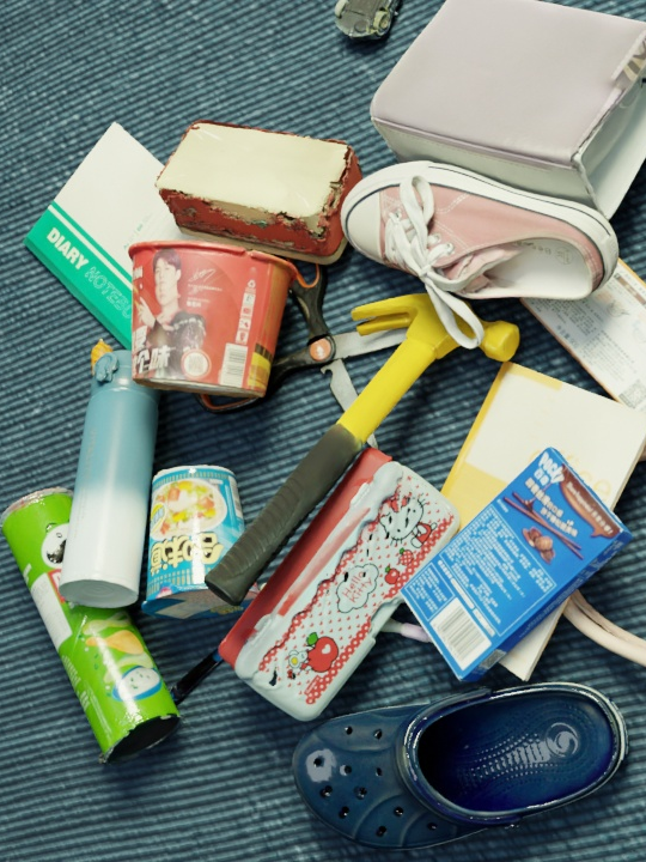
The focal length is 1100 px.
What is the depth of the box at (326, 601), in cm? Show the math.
Edges: (420, 475), (258, 694)
Actual span parallel to the image plane ≈ 20.8 cm
Span in pixels = √((420 − 258)² + (694 − 475)²) = 272 px
Distance from the camera = focal length × actual span / span in pixels = 1100 × 20.8 / 272 = 84.1 cm
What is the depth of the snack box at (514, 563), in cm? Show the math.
Edges: (434, 643), (594, 492)
Actual span parallel to the image plane ≈ 15.6 cm
Span in pixels = √((594 − 434)² + (643 − 492)²) = 220 px
Distance from the camera = focal length × actual span / span in pixels = 1100 × 15.6 / 220 = 78.0 cm
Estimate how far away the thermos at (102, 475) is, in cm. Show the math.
Edges: (128, 350), (93, 606)
Actual span parallel to the image plane ≈ 21.7 cm
Span in pixels = √((128 − 93)² + (606 − 350)²) = 258 px
Distance from the camera = focal length × actual span / span in pixels = 1100 × 21.7 / 258 = 92.5 cm
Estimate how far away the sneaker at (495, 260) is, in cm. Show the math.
Edges: (342, 202), (607, 281)
Actual span parallel to the image plane ≈ 20.6 cm
Span in pixels = √((607 − 342)² + (281 − 202)²) = 277 px
Distance from the camera = focal length × actual span / span in pixels = 1100 × 20.6 / 277 = 81.8 cm
